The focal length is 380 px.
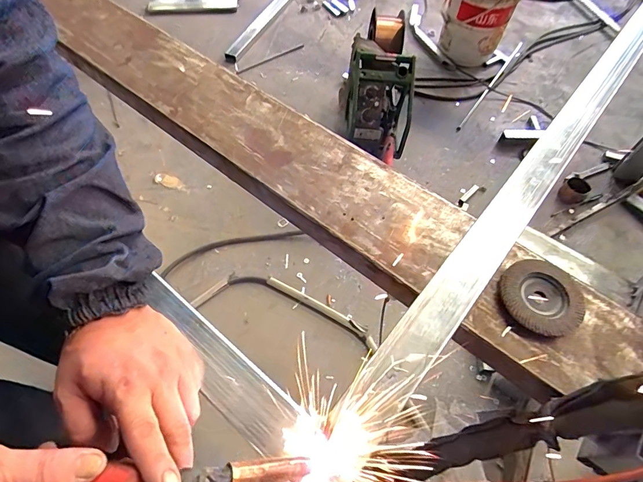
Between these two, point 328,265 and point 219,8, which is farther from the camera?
point 219,8

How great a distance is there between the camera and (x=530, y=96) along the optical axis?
1979 millimetres

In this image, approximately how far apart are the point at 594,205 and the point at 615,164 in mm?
342

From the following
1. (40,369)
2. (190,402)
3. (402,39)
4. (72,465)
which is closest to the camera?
(72,465)

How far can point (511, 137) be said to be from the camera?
172.4 centimetres

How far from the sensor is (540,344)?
43.7 cm

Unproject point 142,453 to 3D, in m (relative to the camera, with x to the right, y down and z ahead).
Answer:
(-0.118, 0.141, 0.252)

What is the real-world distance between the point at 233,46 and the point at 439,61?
3.673 feet

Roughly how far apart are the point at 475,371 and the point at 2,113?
3.938ft

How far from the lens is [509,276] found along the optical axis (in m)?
0.47

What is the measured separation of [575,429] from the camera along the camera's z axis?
392 mm

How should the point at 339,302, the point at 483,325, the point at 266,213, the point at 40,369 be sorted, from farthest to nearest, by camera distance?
the point at 266,213, the point at 339,302, the point at 40,369, the point at 483,325

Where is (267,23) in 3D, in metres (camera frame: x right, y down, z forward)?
(-0.291, -1.169, 2.046)

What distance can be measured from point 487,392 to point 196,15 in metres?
2.44

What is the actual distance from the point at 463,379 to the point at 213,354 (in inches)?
38.35

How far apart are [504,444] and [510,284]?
0.18 m

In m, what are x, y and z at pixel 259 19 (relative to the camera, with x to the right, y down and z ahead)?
(-0.333, -1.193, 2.055)

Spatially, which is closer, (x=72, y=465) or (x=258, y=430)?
(x=72, y=465)

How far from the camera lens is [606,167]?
1.76 m

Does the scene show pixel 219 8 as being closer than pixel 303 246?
No

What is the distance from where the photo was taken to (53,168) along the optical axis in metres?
0.29

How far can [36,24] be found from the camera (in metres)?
0.28

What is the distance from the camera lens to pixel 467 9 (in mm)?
1686
